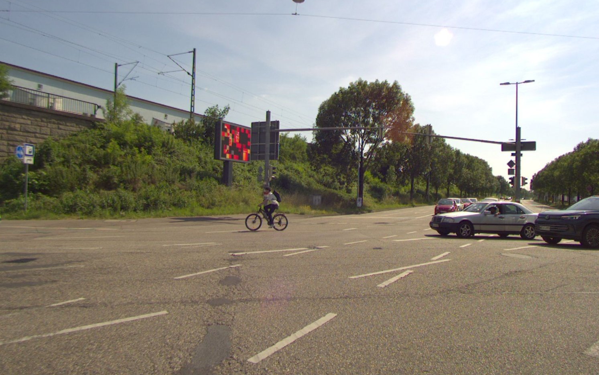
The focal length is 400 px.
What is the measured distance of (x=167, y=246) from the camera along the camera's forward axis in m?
10.7

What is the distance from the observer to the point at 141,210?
22.8m

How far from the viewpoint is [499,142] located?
1037 inches

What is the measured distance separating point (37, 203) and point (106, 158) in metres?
5.36

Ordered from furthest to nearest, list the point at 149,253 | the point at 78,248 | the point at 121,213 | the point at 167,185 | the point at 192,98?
the point at 192,98, the point at 167,185, the point at 121,213, the point at 78,248, the point at 149,253

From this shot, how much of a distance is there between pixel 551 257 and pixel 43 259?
10871mm

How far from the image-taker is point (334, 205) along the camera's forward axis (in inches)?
1448

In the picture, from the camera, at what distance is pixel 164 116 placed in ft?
225

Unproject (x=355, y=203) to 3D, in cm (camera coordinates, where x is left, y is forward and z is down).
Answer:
(-549, 3878, 151)

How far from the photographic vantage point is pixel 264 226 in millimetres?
19038

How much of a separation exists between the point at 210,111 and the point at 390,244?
3025 centimetres

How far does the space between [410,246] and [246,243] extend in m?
4.59

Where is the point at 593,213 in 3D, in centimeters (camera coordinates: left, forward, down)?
(-886, 1178, 74)

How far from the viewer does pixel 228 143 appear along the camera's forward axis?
30.2 meters

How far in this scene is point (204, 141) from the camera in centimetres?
3754

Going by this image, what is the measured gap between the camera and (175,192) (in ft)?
83.3

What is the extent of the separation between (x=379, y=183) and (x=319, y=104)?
98.7ft

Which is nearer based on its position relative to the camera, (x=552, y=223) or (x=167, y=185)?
(x=552, y=223)

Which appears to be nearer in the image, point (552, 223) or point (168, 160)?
point (552, 223)

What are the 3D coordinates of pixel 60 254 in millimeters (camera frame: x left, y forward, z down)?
(5295, 8995, 1424)

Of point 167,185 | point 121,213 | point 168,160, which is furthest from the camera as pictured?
point 168,160

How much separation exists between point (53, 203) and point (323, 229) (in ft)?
47.0
